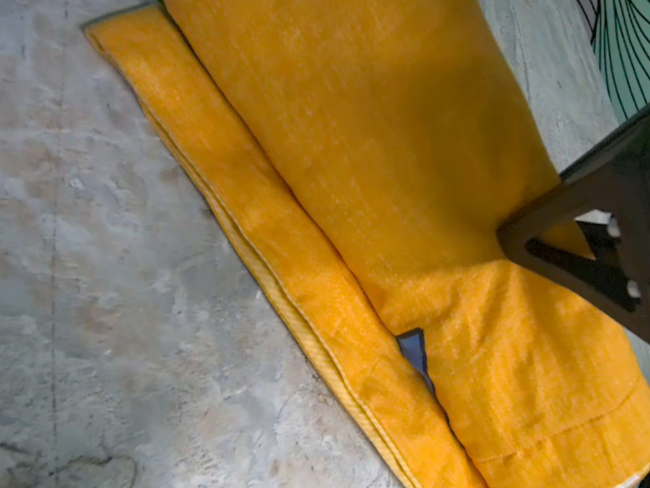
<question>From the camera, how far is the point at (84, 81)? Use a full sentence.</question>
<answer>The point at (84, 81) lies at roughly 6.7 in from the camera.</answer>
<question>Which would the camera see as farther away: the point at (124, 12) or the point at (57, 419)? Use a full sentence.</question>
<answer>Ranking the point at (124, 12) and the point at (57, 419) by depth, the farther comes out as the point at (124, 12).</answer>
<question>At what distance from the camera does the point at (304, 139) appear? Use a full sentence.</question>
<answer>The distance between the lens and the point at (304, 139) is 7.7 in.</answer>
<question>Judging from the image, how far is the point at (124, 12) from the point at (304, 139)? Use a full sentence.</question>
<answer>Measured in 3D, the distance from the point at (124, 12) to the point at (304, 139) is 3.0 in.</answer>
<question>Let me know the depth of the point at (35, 424). Answer in a sentence.</question>
<answer>The camera's distance to the point at (35, 424) comes out to 5.1 in.</answer>
<question>Say the depth of the point at (73, 457). Use a full sentence.</question>
<answer>Relative to the camera, the point at (73, 457) sits at a depth of 5.2 in.</answer>
